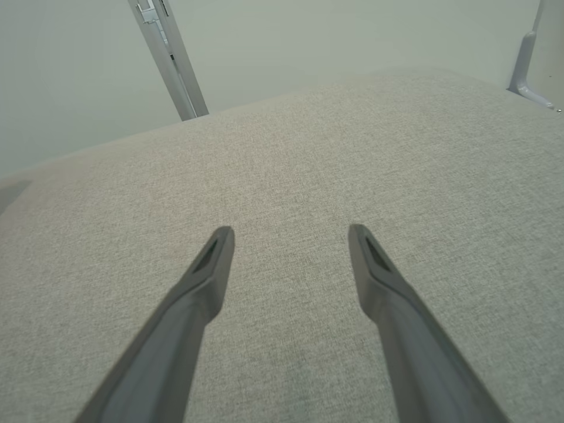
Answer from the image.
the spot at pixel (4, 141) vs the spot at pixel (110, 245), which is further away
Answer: spot at pixel (4, 141)
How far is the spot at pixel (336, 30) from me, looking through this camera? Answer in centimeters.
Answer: 69.5
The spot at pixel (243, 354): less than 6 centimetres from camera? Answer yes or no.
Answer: No
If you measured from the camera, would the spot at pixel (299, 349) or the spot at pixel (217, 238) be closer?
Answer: spot at pixel (217, 238)
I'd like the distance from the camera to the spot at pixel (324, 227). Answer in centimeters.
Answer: 20.9
